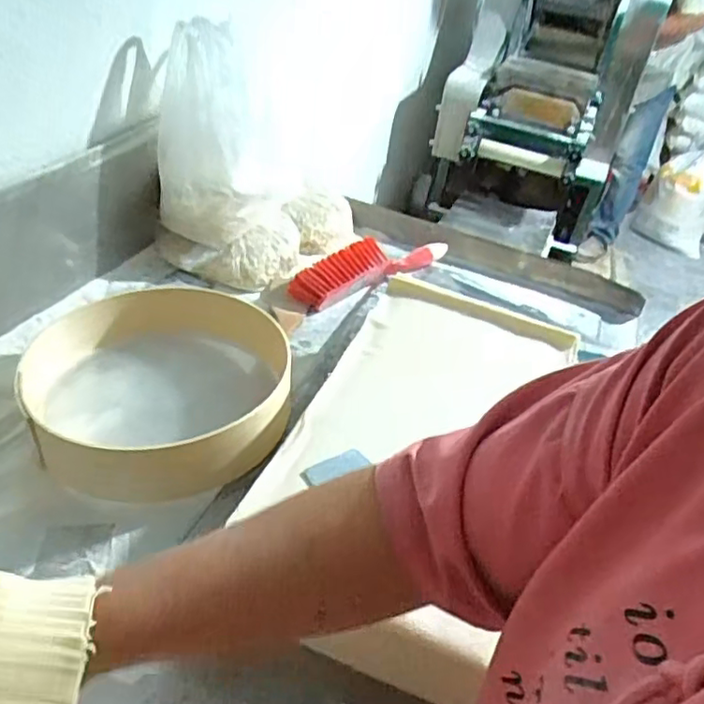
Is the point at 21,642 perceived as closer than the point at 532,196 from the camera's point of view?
Yes

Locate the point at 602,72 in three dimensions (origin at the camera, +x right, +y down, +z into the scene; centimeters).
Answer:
(76.5, -85.4, 195.6)

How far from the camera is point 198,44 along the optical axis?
2.930 feet

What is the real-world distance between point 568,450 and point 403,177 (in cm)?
216.2

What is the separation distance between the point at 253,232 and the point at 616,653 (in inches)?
33.52

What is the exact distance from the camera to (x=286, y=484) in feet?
1.904

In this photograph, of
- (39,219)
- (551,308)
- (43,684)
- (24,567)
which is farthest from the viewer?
(551,308)

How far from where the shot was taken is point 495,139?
1920 millimetres

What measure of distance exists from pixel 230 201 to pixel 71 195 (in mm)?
213

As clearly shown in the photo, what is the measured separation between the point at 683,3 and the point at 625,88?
0.345 m

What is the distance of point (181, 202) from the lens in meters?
0.940

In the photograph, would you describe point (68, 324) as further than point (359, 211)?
No

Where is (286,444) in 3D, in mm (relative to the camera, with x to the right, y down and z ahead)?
(-62, 88, 611)

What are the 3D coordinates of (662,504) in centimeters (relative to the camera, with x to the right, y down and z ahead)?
(10.9, 5.3, 22.5)

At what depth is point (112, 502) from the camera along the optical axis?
24.97 inches

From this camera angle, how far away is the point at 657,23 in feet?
6.350

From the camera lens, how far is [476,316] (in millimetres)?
825

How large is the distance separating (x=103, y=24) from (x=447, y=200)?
5.836ft

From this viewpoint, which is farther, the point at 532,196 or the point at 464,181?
the point at 464,181

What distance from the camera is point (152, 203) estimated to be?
3.282ft

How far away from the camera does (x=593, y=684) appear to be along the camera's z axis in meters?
0.232

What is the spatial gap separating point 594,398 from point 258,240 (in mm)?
777

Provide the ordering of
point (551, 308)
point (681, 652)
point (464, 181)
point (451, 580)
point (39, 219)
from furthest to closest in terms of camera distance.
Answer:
point (464, 181) → point (551, 308) → point (39, 219) → point (451, 580) → point (681, 652)
